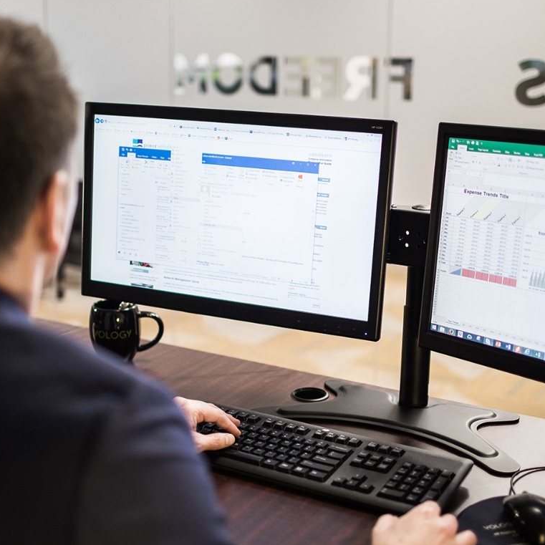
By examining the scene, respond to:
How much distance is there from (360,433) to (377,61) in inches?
135

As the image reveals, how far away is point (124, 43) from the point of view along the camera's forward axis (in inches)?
199

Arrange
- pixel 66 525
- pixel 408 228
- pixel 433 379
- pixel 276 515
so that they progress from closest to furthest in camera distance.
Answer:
1. pixel 66 525
2. pixel 276 515
3. pixel 408 228
4. pixel 433 379

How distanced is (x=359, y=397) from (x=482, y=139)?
55 cm

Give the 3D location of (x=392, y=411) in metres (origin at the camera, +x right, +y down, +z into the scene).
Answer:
(0.23, 0.26, 1.43)

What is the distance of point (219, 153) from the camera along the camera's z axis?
1.45m

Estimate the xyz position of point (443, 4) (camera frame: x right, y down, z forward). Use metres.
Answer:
(0.92, -1.44, 4.15)

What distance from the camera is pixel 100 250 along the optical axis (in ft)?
5.30

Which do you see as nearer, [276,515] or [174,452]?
[174,452]

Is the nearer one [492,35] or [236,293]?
[236,293]

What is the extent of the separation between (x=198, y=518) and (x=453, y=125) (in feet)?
2.83

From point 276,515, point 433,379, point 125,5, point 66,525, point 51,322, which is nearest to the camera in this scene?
point 66,525

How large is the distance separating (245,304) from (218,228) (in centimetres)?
16

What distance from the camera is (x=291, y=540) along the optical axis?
101 cm

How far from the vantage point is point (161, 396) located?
0.65 m

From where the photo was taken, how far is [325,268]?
4.63ft

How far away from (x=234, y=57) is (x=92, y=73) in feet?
3.64

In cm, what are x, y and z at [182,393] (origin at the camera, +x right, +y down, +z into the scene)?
(-18, 24, 149)

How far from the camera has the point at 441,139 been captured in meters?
1.29

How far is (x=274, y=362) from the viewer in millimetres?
3904

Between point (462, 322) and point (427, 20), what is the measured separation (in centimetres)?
330

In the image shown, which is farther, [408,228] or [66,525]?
[408,228]

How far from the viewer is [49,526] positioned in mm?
594
